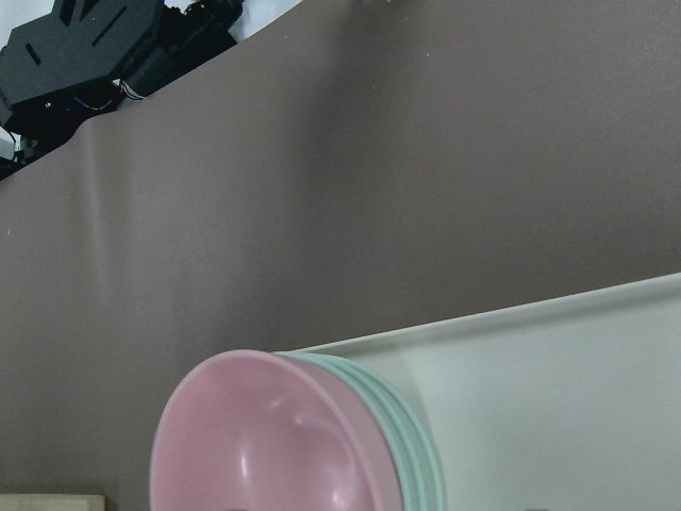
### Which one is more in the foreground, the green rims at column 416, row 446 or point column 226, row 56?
the green rims at column 416, row 446

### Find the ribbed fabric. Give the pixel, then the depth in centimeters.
no ribbed fabric in this image

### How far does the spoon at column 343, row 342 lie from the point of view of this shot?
no spoon in this image

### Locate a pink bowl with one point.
column 266, row 446

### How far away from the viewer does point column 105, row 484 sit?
39.9 cm

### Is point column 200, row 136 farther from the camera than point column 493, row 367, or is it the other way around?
point column 200, row 136

